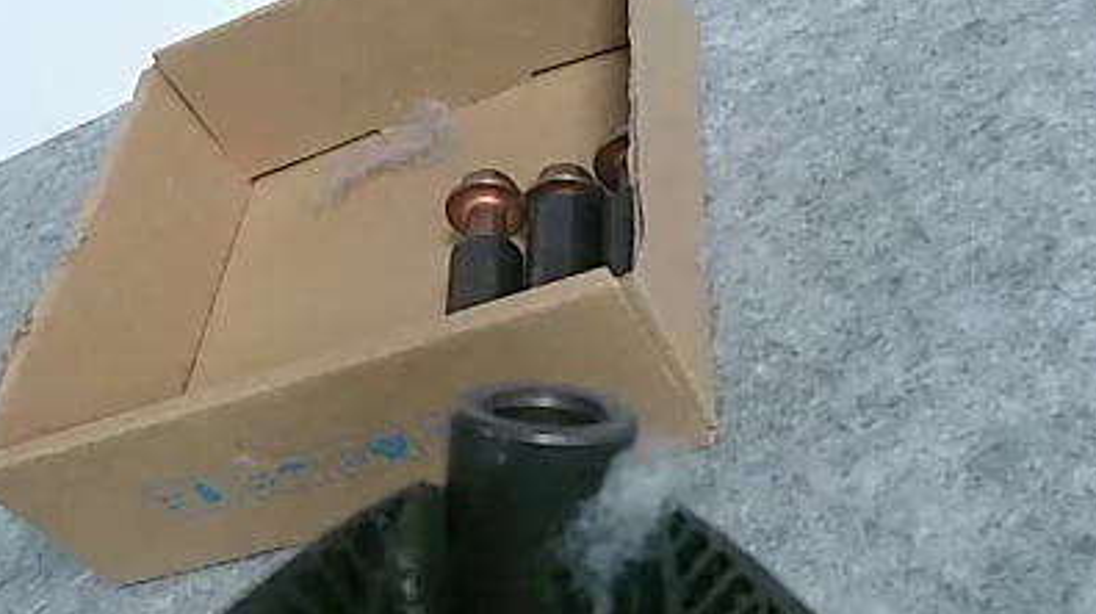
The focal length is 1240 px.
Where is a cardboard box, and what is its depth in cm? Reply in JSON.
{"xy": [546, 26], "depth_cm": 35.2}
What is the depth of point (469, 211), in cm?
29.4
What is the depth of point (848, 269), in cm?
25.2
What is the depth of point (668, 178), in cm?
25.2
